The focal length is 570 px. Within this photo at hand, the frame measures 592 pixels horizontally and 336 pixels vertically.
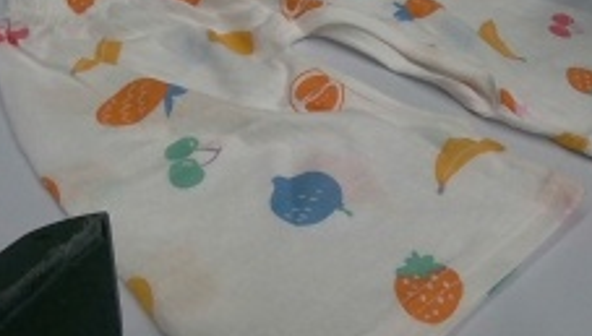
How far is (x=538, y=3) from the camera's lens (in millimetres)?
365

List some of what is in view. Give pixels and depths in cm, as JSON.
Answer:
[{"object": "shorts", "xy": [314, 168], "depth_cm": 23.3}]

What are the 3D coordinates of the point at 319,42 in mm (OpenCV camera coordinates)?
(14, -69, 316)

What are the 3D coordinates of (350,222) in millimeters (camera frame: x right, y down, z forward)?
(21, 21, 212)

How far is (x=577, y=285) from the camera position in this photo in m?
0.19

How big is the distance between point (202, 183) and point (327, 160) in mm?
51

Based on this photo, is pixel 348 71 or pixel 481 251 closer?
pixel 481 251

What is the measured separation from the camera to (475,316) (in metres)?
0.18

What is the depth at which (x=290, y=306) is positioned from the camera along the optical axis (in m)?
0.18

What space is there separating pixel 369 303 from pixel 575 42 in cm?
23.4

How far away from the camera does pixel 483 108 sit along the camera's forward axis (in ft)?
0.88

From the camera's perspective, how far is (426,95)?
279 mm

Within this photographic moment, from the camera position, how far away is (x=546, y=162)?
0.797 feet

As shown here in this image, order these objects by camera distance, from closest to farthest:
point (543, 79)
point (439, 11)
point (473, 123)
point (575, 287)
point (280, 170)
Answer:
point (575, 287)
point (280, 170)
point (473, 123)
point (543, 79)
point (439, 11)

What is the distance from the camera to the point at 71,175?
0.23 meters

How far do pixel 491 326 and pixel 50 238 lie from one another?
146 millimetres

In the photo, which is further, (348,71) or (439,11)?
(439,11)

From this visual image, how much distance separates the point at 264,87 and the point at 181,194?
0.07m
